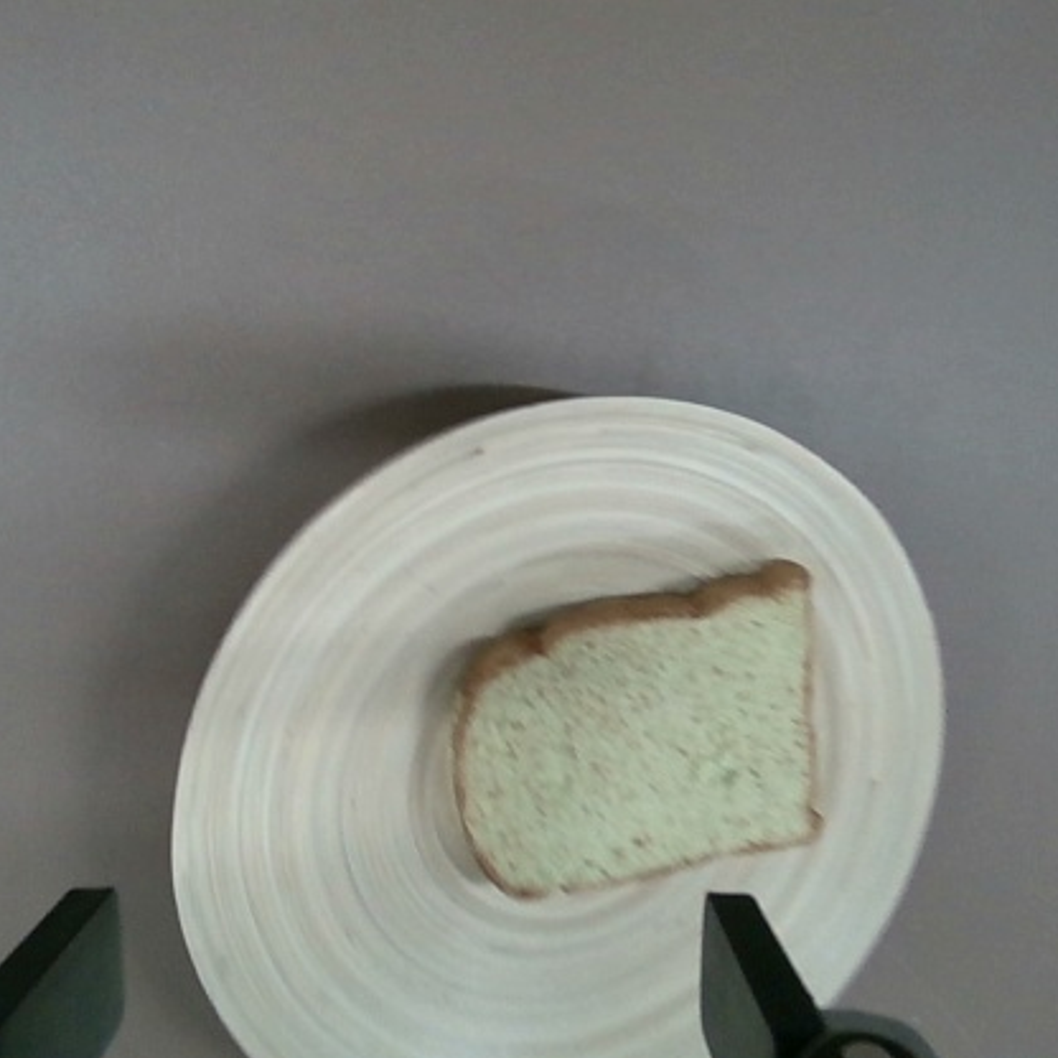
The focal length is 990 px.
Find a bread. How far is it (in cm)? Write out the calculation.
Pixel: (642, 733)
Endpoints: (454, 775), (812, 698)
Size in the image = sqrt((812 - 454)^2 + (775 - 698)^2) = 366 px
True size ≈ 14.1 cm
Depth = focal length * true size / size in the image = 990 * 14.1 / 366 = 38.1 cm
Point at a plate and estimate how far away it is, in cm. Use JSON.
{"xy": [339, 873], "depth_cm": 36.2}
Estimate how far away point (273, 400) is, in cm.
33.9
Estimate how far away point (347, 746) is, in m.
0.352
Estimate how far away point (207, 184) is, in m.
0.317
